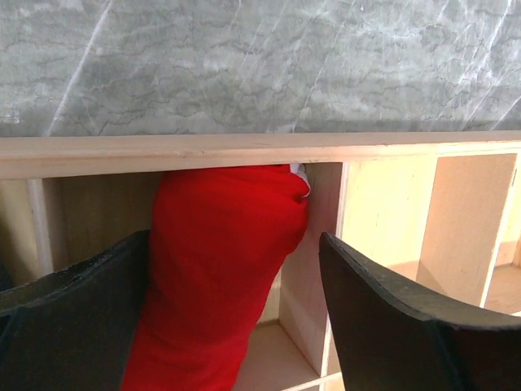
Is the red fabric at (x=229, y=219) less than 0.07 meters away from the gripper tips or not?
yes

